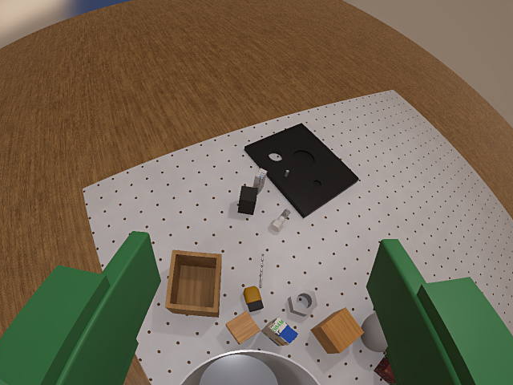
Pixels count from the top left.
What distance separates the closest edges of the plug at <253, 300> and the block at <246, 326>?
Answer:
7 millimeters
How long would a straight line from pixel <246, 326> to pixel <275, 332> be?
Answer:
53 millimeters
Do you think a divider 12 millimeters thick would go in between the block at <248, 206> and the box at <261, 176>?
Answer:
Yes
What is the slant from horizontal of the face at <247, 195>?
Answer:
0°
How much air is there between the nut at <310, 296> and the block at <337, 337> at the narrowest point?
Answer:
23 millimeters
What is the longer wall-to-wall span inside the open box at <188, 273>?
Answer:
70 millimeters
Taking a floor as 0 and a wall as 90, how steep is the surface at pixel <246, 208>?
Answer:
90°
